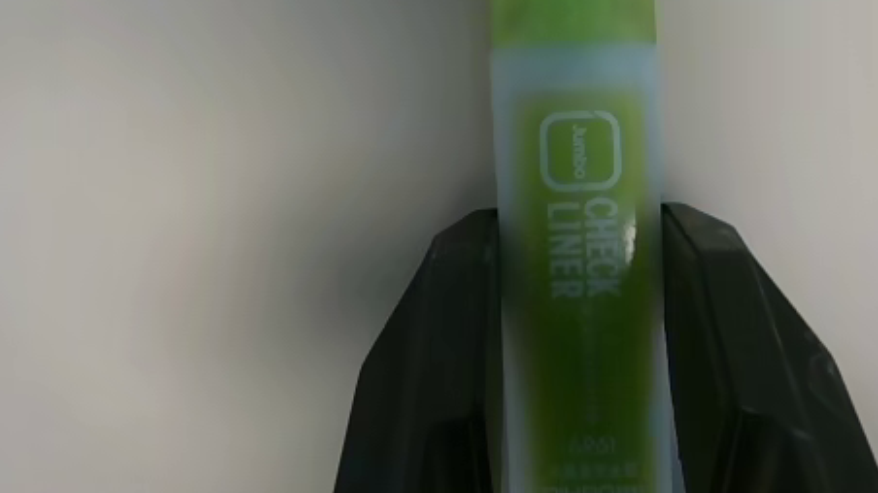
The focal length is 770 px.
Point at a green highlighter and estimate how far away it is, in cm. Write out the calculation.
Pixel: (574, 59)
Endpoints: (497, 183), (660, 177)
Size in pixels = √((660 − 497)² + (183 − 177)²) = 163 px
Actual size ≈ 2.4 cm
Depth = focal length × actual size ÷ size in pixels = 770 × 2.4 ÷ 163 = 11.3 cm
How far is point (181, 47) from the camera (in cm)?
12.4
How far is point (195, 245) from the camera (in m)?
0.125
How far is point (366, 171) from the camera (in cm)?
12.4
